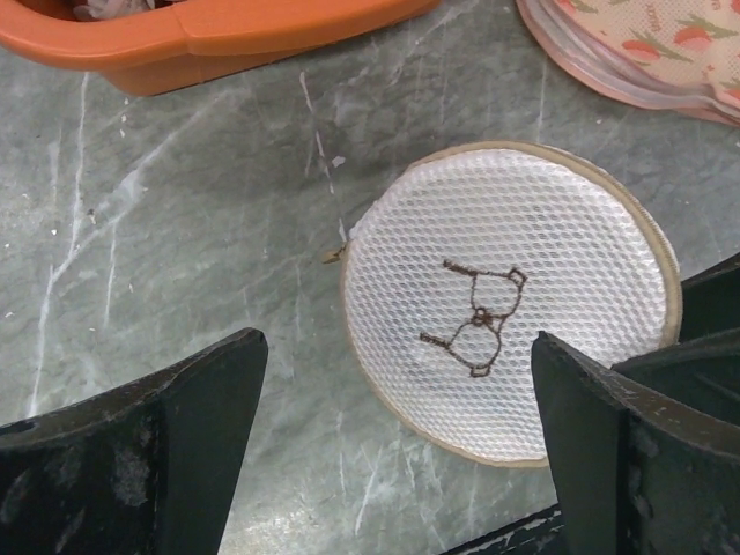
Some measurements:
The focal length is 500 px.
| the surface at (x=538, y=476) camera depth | 31.9 cm |
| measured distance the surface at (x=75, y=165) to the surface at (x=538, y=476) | 33.9 cm |
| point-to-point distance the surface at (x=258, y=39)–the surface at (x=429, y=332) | 15.1 cm |
